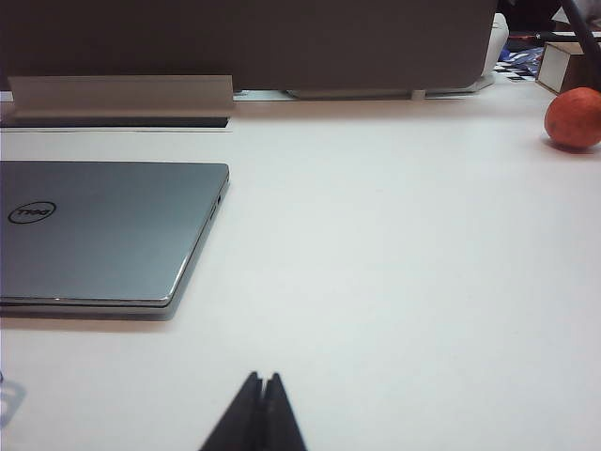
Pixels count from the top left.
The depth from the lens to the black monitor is 0.68 m.
